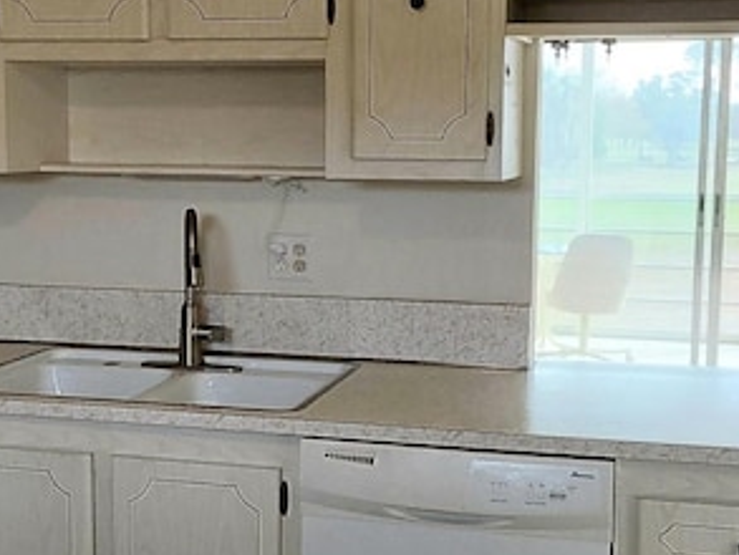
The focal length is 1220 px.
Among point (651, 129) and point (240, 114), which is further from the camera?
point (651, 129)

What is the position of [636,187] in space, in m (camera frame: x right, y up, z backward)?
(1.09, 0.37, -5.03)

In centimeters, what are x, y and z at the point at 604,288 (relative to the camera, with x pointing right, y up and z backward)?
(95, -5, -496)

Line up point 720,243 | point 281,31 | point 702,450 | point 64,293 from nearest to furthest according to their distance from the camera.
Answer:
point 702,450
point 281,31
point 64,293
point 720,243

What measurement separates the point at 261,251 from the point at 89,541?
33.6 inches

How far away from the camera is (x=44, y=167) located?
9.62 ft

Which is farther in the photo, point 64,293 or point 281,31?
point 64,293

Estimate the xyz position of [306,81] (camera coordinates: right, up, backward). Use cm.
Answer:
(-15, 47, -293)

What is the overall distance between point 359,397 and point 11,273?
1.13 m

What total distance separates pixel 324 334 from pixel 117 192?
2.11 ft

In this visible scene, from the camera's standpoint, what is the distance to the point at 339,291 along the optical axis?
297 cm

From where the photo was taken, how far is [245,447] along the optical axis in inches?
95.1

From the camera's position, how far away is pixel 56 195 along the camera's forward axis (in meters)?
3.11

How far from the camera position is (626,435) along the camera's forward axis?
7.40ft

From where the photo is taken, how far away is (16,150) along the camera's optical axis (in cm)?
284

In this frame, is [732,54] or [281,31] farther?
[732,54]

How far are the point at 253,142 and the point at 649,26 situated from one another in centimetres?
101

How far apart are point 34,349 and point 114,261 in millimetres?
300

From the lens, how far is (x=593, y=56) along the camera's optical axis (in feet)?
16.9

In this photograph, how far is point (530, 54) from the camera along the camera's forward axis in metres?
2.78

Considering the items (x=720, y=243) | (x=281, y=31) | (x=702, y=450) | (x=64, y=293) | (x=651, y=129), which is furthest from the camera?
(x=651, y=129)

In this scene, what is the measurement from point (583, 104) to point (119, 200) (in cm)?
257

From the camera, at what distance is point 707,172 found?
164 inches
